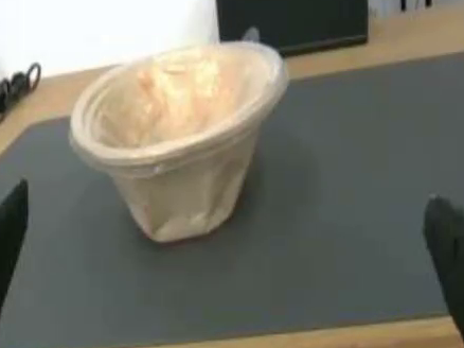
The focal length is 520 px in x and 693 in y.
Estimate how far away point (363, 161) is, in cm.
40.2
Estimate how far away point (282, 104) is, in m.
0.539
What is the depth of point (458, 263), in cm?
11.2
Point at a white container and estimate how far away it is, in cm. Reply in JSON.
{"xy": [170, 121], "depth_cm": 43.6}
